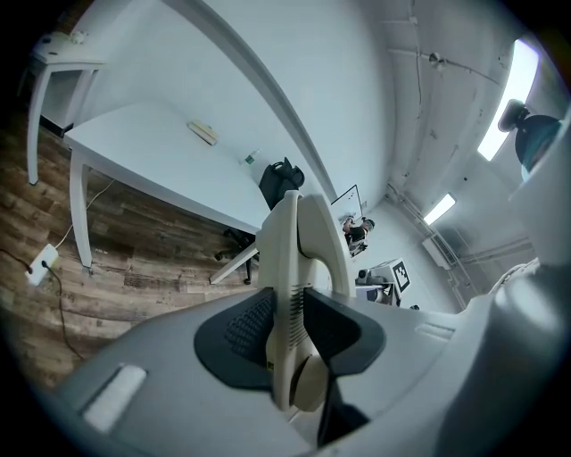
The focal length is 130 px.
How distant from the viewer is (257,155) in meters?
1.09

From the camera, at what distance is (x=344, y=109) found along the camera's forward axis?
4.306 feet

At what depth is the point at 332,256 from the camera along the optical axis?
102 millimetres

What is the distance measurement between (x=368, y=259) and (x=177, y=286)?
443.7 centimetres

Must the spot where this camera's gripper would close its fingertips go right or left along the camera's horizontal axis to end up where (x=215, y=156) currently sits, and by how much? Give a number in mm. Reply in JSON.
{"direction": "left", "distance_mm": 485}

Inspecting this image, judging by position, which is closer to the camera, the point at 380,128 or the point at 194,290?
the point at 194,290

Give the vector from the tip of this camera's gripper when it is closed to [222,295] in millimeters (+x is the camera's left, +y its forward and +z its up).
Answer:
(563, 905, -541)

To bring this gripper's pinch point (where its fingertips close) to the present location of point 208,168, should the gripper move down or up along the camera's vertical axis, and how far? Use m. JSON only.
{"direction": "up", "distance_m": 0.352}

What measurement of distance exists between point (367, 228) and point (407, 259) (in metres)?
2.38

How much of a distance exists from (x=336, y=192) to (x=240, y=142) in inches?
77.24

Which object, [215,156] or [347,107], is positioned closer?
[215,156]

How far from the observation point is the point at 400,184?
2908 millimetres

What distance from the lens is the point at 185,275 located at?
0.85m

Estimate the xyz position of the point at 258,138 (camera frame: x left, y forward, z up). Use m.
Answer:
(0.326, 1.331, 0.979)

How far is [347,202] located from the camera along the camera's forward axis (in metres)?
2.25

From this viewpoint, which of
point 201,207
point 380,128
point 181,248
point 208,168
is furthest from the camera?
point 380,128

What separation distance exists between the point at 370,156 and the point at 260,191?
2347 mm

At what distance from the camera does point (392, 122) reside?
1710 millimetres

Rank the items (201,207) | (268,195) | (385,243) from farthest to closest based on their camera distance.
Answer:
1. (385,243)
2. (268,195)
3. (201,207)

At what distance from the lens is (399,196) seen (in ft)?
10.80

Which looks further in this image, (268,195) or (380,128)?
(380,128)

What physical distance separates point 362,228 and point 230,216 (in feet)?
8.01

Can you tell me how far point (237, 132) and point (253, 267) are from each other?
152.7cm

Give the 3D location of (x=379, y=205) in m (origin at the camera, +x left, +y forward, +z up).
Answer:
(-3.193, 4.127, 0.724)

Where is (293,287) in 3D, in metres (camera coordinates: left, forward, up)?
(-0.005, 0.102, -0.049)

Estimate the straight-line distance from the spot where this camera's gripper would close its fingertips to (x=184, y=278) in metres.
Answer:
1.11

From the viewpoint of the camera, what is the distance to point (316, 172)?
209.5cm
